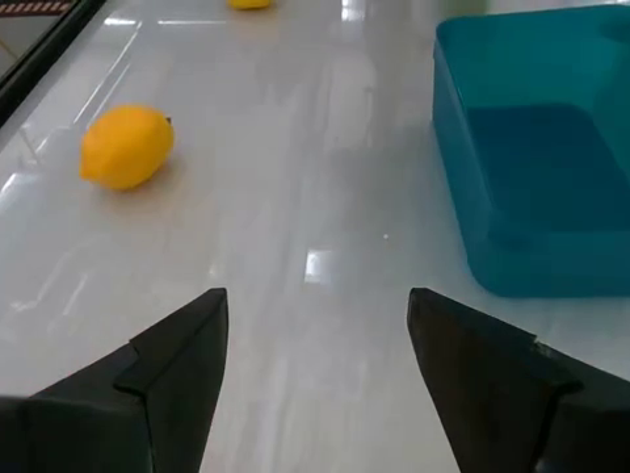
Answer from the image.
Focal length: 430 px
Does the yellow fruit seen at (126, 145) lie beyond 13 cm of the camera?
yes
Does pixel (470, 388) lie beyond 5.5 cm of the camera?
yes
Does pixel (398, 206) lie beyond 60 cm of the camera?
no
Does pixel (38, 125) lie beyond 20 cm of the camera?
yes
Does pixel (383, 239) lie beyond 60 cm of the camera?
no
